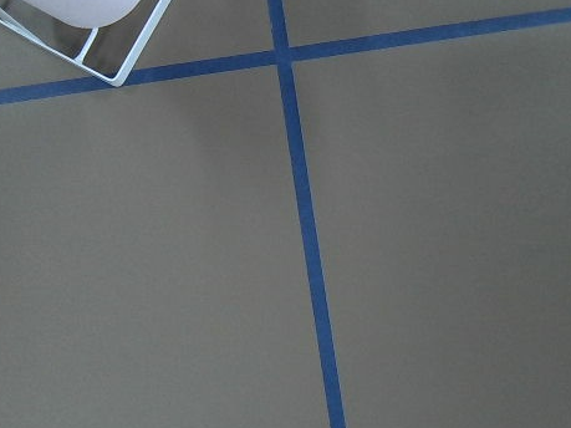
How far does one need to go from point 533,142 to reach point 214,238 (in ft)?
0.724

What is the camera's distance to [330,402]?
0.378m

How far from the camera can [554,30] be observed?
1.278 ft

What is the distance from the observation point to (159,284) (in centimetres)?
38.0

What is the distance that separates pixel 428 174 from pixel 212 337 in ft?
0.586

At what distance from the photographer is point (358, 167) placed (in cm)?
38.4

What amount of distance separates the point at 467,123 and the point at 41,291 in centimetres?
30.2

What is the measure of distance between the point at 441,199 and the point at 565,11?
152mm

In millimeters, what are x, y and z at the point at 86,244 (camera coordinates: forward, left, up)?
(380, 131, -20)

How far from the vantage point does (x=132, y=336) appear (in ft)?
1.241

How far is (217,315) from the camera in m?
0.379

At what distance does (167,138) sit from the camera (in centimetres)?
38.4

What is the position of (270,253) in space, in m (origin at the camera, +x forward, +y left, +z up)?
(0.381, 0.010, -0.026)

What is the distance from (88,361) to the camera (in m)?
0.377

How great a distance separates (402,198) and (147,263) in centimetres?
17.4

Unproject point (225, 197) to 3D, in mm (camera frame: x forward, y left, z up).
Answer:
(383, 40, 11)

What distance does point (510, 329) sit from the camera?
0.381m

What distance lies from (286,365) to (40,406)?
6.42 inches
